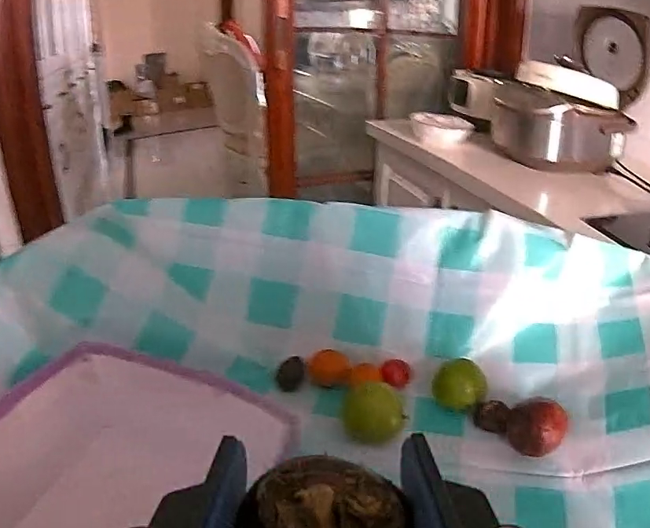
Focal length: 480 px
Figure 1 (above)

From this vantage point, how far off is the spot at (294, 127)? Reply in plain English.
Roughly 1448 millimetres from the viewpoint.

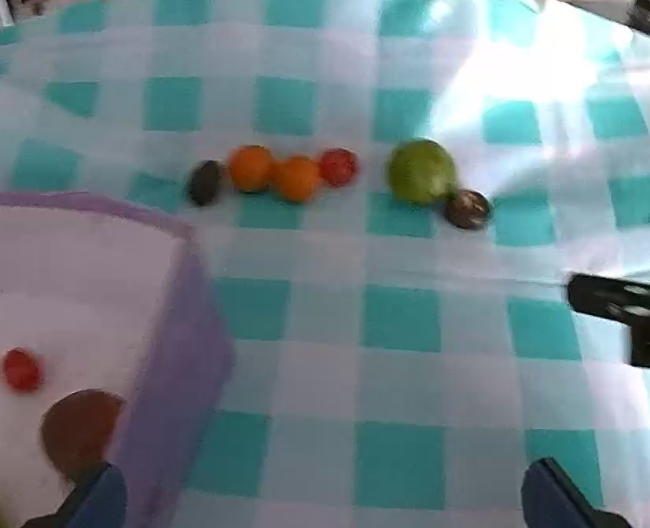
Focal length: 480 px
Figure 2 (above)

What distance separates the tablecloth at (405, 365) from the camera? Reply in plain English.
Somewhere near 332 millimetres.

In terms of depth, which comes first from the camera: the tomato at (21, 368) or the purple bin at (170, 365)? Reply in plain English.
The purple bin is closer.

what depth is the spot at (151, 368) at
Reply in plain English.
Looks like 207 millimetres.

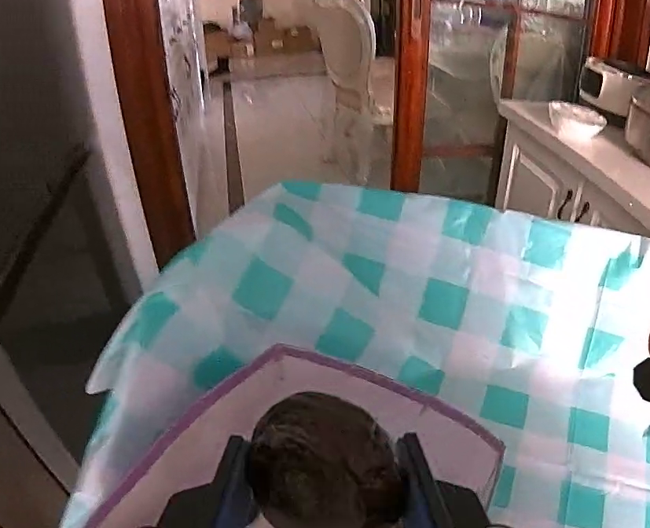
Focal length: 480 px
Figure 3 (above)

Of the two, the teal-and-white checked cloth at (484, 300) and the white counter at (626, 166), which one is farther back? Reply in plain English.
That would be the white counter.

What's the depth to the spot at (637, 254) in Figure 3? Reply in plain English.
It's 556 millimetres away.

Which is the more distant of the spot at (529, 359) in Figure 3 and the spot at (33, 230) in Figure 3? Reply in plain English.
The more distant is the spot at (33, 230) in Figure 3.

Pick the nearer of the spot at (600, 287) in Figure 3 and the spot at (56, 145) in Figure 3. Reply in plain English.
Closer: the spot at (600, 287) in Figure 3

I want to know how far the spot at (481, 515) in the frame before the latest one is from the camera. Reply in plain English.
Around 259 millimetres.

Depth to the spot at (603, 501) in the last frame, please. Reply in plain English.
Estimated at 427 millimetres.

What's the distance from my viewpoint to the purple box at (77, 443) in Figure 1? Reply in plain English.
The depth is 443 millimetres.

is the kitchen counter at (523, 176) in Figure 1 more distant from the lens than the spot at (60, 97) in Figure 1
Nope

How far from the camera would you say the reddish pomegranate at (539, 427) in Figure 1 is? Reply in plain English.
436 millimetres or so.

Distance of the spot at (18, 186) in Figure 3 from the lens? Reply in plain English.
The camera is 683 millimetres from the spot at (18, 186) in Figure 3.

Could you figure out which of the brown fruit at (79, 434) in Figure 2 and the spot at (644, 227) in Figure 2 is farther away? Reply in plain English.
The farther one is the spot at (644, 227) in Figure 2.

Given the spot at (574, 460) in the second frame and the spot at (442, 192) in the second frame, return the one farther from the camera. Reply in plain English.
The spot at (442, 192) in the second frame is the farther one.

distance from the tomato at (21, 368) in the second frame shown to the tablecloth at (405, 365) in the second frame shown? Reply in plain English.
Approximately 284 millimetres.

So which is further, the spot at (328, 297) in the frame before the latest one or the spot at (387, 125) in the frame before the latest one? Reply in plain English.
The spot at (387, 125) in the frame before the latest one is further away.

